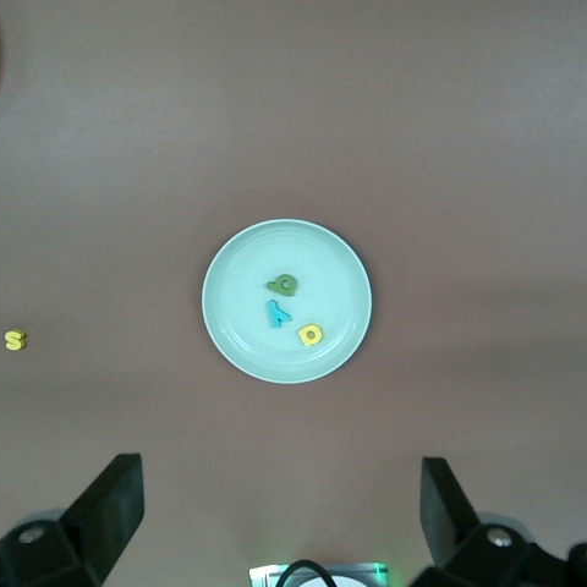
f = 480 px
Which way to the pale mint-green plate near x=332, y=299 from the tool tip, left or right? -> right
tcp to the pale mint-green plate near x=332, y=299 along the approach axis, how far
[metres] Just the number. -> 0.414
